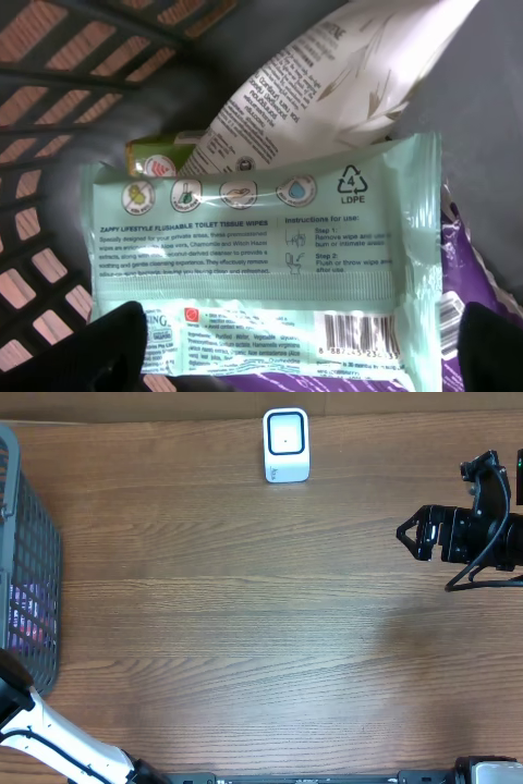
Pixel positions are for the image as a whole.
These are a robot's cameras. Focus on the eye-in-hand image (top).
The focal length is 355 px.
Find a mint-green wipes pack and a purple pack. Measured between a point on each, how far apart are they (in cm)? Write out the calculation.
Mint-green wipes pack: pixel (273, 250), depth ≈ 11.4 cm
Purple pack: pixel (470, 272), depth ≈ 12.5 cm
Difference across the image ≈ 6.9 cm
Depth difference = 12.5 - 11.4 = 1.1 cm
Distance = √(difference across the image² + depth difference²) = √(6.9² + 1.1²) = 7.0 cm
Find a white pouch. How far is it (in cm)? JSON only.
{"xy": [317, 87], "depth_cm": 12.4}
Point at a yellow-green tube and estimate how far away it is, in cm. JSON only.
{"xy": [159, 158], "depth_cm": 16.9}
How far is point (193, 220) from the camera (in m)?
0.117
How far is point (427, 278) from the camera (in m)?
0.105
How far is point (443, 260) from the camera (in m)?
0.119
